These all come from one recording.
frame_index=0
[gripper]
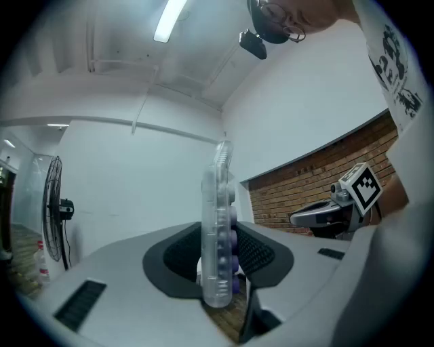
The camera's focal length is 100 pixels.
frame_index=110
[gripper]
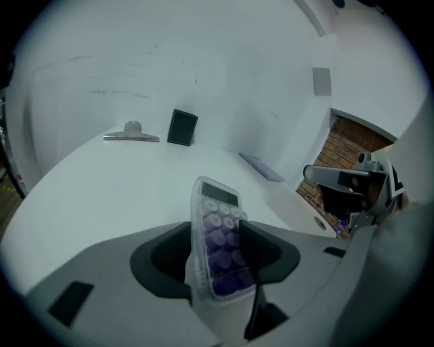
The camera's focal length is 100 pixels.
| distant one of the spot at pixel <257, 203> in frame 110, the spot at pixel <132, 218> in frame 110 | The spot at pixel <257, 203> in frame 110 |
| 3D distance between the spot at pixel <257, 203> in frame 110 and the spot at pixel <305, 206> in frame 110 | 0.32 metres |
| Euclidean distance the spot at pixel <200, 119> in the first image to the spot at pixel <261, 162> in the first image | 1.33 metres |
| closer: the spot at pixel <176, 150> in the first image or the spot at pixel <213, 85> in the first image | The spot at pixel <176, 150> in the first image |
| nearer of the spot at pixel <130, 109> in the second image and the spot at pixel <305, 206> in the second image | The spot at pixel <130, 109> in the second image |
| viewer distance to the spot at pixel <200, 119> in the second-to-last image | 1.76 metres |
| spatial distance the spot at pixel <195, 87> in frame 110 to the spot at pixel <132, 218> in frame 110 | 0.49 metres |
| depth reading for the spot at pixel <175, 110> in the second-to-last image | 1.54 metres |
